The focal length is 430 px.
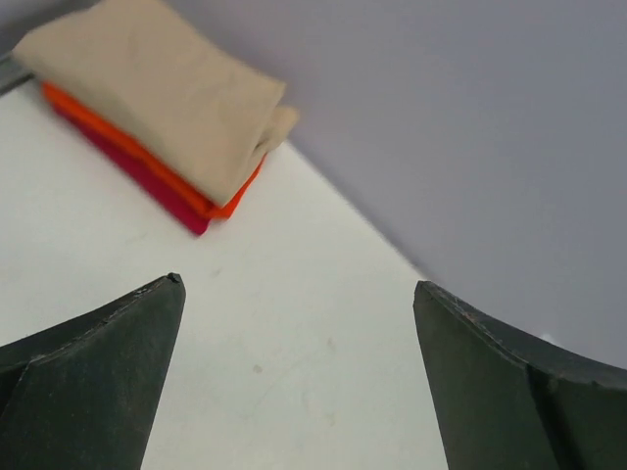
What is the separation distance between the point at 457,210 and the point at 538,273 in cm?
19.8

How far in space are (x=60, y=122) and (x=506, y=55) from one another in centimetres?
53.8

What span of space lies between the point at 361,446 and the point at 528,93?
0.514m

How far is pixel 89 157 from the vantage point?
1.539ft

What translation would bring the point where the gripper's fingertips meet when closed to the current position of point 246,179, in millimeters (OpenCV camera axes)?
(-75, -85, 362)

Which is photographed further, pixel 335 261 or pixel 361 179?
pixel 361 179

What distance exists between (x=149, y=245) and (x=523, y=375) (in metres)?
0.457

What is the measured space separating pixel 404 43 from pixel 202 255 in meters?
0.381

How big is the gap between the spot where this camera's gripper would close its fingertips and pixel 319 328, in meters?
0.455

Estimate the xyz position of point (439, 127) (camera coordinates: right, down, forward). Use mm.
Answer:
(186, -158, 627)

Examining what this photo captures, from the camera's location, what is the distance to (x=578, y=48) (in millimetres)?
505

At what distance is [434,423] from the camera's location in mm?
671

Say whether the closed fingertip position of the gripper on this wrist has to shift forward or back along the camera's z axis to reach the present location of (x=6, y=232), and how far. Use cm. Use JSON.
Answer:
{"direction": "forward", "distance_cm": 23.5}

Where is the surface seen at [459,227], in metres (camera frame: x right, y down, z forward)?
(0.254, -0.013, 0.736)

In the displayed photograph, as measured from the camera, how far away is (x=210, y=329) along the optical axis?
480 millimetres

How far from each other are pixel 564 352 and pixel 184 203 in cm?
46.2

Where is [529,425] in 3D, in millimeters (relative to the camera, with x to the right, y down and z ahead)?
(36, 32, 70)

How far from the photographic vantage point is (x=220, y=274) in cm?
52.0

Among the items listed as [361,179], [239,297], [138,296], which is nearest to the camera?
[138,296]

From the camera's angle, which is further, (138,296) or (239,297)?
(239,297)

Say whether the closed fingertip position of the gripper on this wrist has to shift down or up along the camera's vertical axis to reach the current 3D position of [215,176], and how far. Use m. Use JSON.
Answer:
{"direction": "up", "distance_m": 0.083}

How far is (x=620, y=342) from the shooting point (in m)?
0.800

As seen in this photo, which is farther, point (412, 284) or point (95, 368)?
point (412, 284)

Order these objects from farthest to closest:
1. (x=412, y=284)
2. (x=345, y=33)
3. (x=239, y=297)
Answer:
(x=412, y=284) → (x=345, y=33) → (x=239, y=297)

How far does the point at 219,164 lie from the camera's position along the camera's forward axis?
47.9cm

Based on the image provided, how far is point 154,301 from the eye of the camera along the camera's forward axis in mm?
124

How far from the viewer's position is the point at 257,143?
20.96 inches
